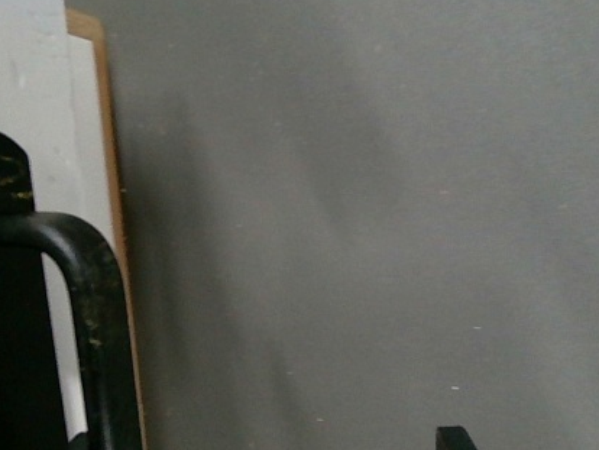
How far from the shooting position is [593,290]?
0.797ft

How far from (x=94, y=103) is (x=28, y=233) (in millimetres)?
167

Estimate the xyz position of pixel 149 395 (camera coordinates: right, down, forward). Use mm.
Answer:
(-87, 99, 323)

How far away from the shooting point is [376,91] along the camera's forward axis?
261 mm

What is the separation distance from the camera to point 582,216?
0.790 ft

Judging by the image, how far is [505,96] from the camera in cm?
24.5

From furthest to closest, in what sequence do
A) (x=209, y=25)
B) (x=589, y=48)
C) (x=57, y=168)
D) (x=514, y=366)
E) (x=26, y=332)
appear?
(x=209, y=25) → (x=514, y=366) → (x=589, y=48) → (x=57, y=168) → (x=26, y=332)

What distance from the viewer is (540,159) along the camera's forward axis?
244mm

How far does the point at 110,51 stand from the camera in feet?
0.989

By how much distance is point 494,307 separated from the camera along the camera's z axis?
257 millimetres

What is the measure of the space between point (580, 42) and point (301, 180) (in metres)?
0.135

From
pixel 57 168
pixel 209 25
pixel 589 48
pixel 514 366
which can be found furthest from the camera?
pixel 209 25

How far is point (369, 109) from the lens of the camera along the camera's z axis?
264 millimetres

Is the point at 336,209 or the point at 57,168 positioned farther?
the point at 336,209

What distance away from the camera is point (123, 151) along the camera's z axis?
30.6 cm

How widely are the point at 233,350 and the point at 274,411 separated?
0.040 metres

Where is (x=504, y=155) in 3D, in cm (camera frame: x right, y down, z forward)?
(9.1, -3.1, 24.8)

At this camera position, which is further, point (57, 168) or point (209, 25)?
point (209, 25)

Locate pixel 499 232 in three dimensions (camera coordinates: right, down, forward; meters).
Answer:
(0.091, 0.003, 0.252)

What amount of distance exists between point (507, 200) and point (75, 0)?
24.4cm

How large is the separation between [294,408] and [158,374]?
0.083 meters

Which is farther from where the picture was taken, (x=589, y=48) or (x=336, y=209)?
(x=336, y=209)

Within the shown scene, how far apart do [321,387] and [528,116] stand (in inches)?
6.49
